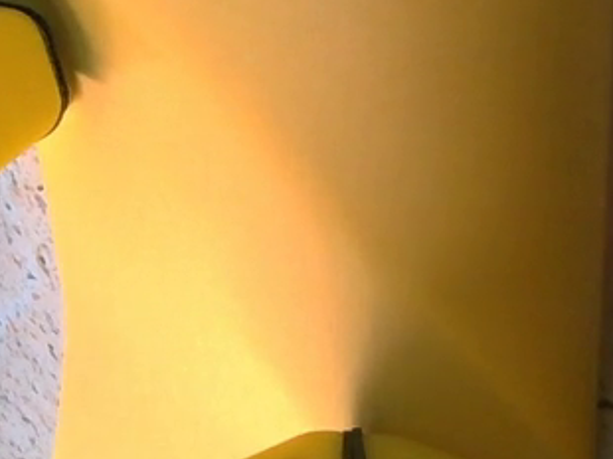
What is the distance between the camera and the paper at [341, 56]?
About 7.1 centimeters from the camera.
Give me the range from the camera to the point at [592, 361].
The point at [592, 361] sits about 6.7 centimeters away.
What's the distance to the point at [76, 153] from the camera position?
The depth is 11.7 centimeters.
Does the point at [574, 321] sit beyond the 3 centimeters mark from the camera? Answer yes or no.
yes
